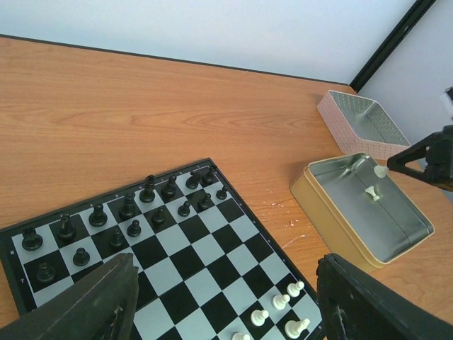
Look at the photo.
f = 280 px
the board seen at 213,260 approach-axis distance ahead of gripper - 0.18 metres
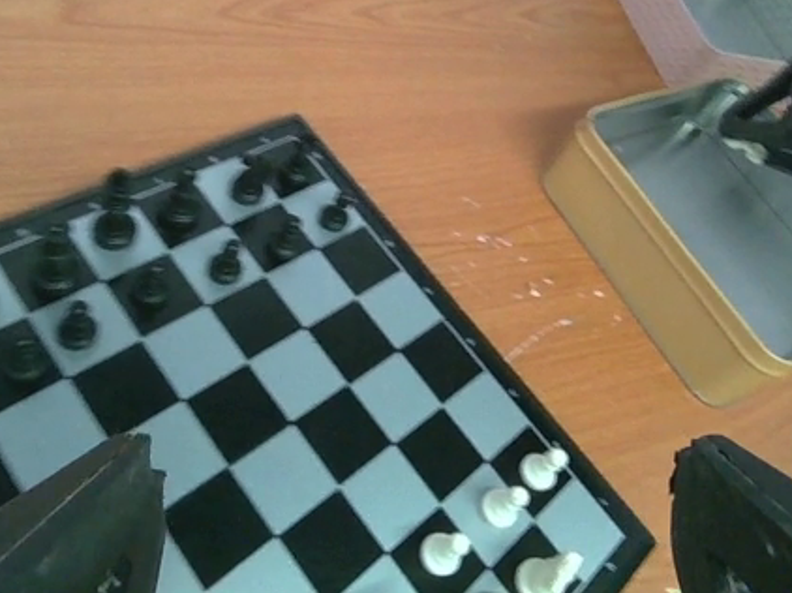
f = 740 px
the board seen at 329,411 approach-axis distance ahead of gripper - 0.18 metres
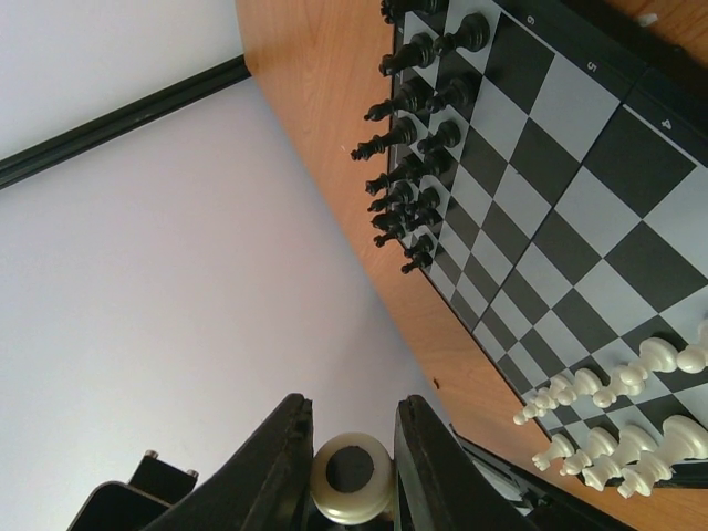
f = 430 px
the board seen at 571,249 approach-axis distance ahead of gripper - 0.12 metres
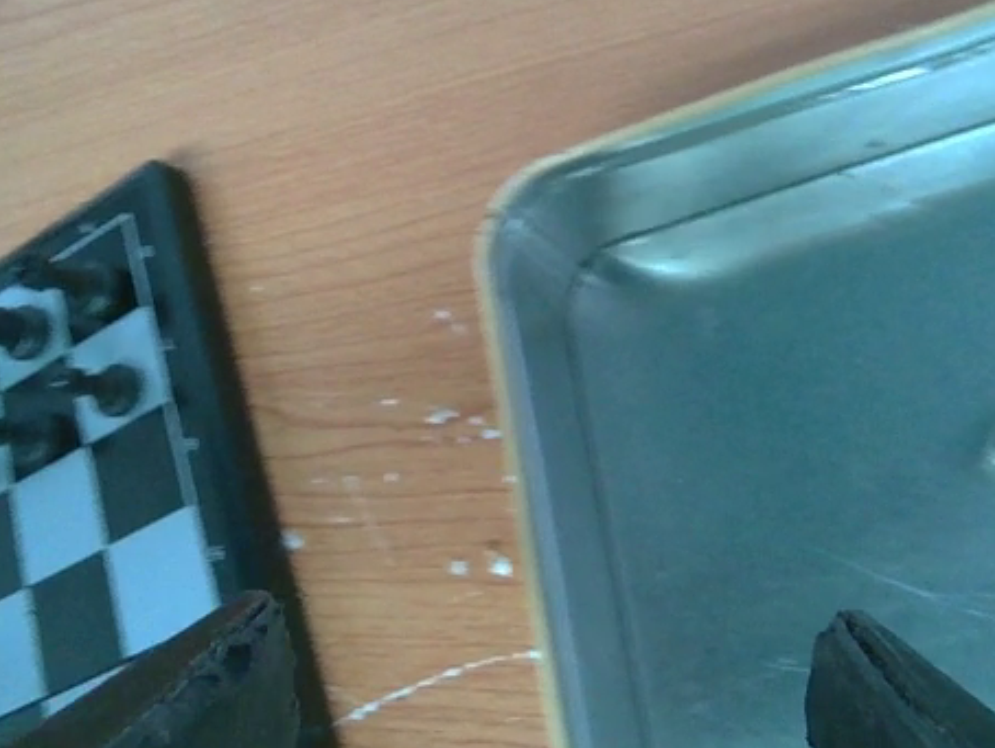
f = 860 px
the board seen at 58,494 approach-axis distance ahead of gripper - 0.13 metres
